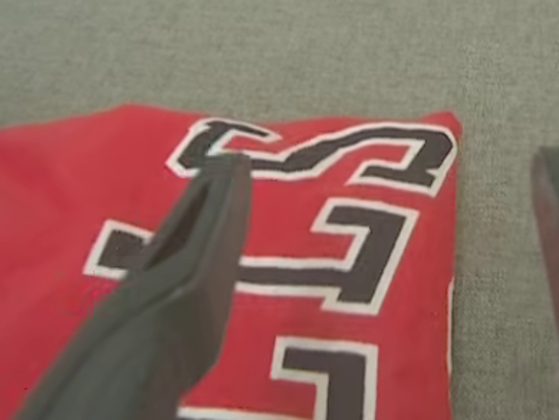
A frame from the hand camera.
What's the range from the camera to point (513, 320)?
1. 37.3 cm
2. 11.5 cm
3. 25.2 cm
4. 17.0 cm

4

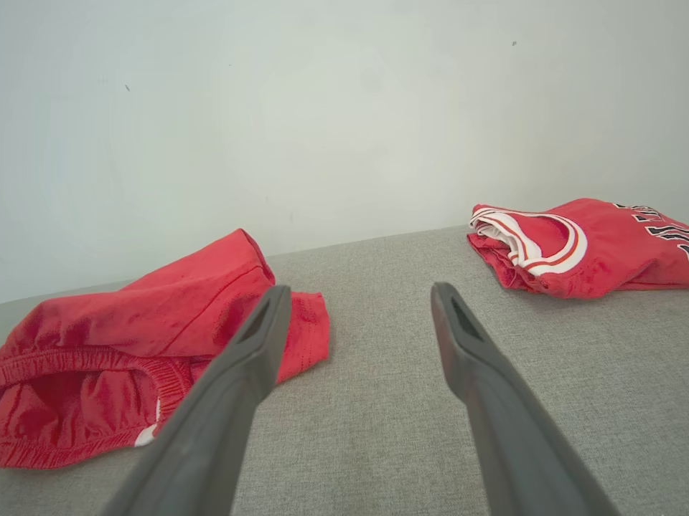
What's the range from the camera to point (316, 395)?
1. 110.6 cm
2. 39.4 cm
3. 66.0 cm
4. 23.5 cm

4

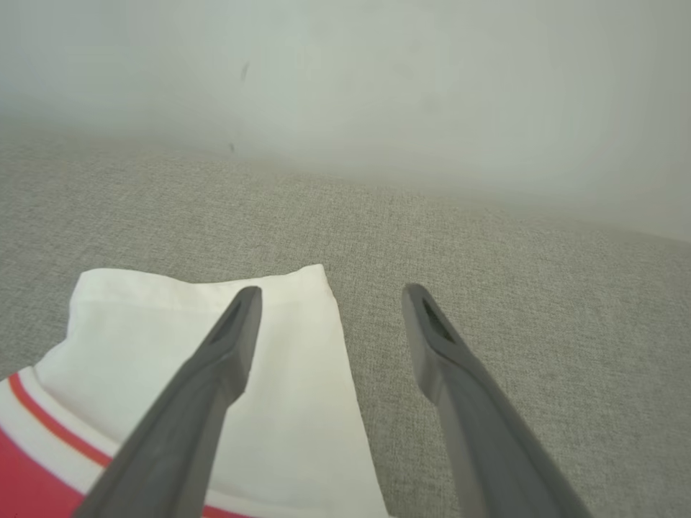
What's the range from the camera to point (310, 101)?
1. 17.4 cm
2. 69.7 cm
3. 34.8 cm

3

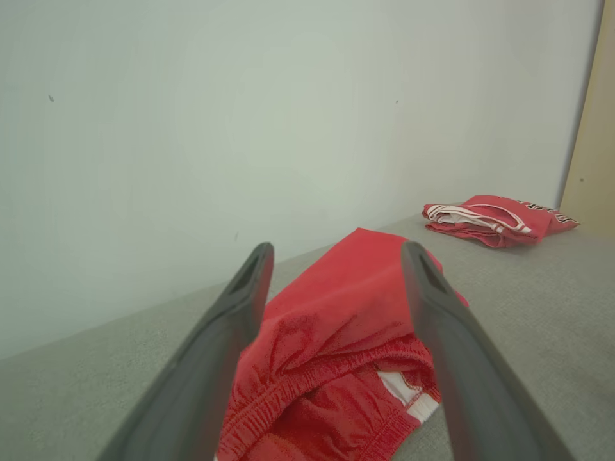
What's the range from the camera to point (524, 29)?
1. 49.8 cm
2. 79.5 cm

2

